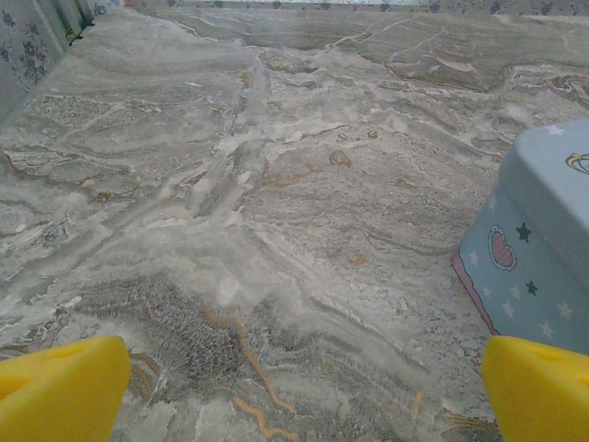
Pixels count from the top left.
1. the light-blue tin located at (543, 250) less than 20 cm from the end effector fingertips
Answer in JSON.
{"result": true}
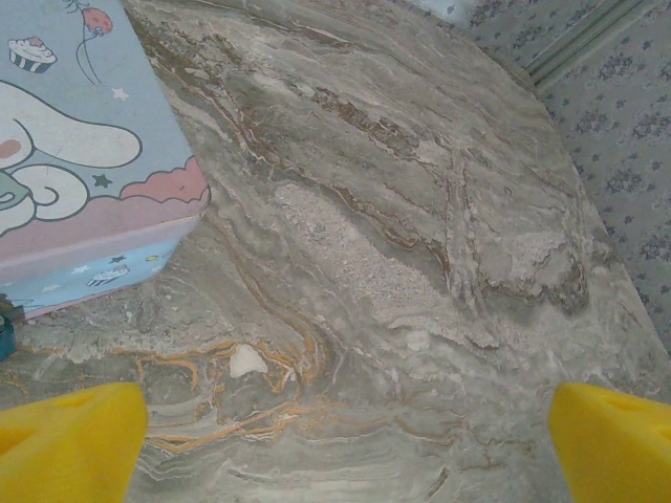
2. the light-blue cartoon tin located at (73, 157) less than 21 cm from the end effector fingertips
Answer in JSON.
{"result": true}
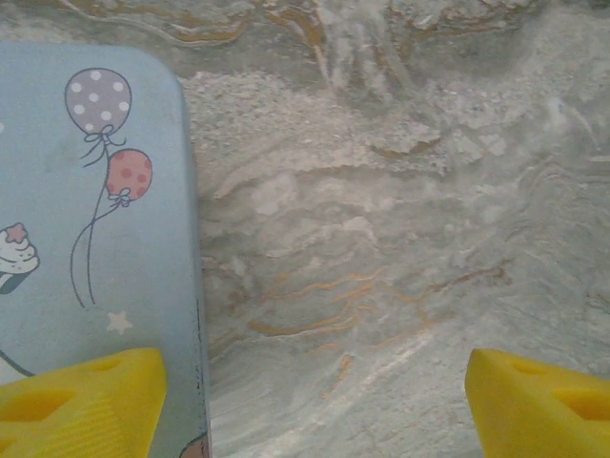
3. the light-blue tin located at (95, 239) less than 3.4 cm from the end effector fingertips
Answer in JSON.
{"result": false}
